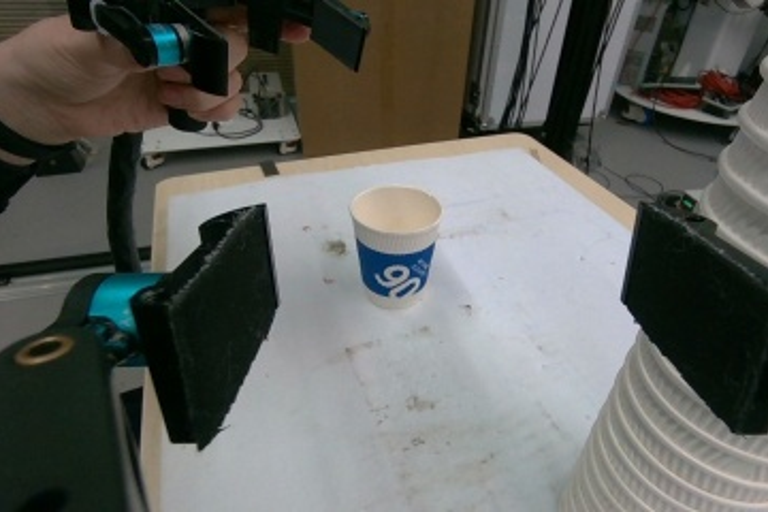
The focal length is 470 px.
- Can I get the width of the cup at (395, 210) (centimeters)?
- About 6.3 cm across.
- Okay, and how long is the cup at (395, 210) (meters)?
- About 0.109 m.
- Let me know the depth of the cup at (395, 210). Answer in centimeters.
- Approximately 41.7 cm.
